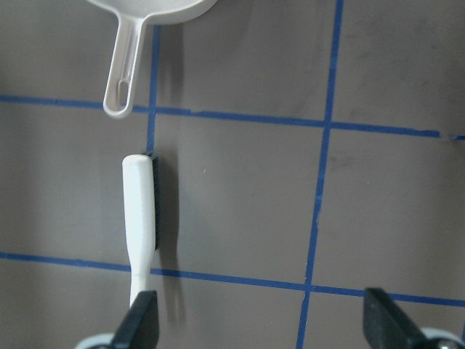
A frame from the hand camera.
Operator: if the hand moves 0.2 m straight ahead, does it still fall short of the dustpan handle seen at (118, 101)
Write 1 for yes and 0 for no.
Robot: 1
Operator: Which way is the dustpan handle seen at (118, 101) from the fingertips, left or right, and how far in meters?
Robot: left: 0.160 m
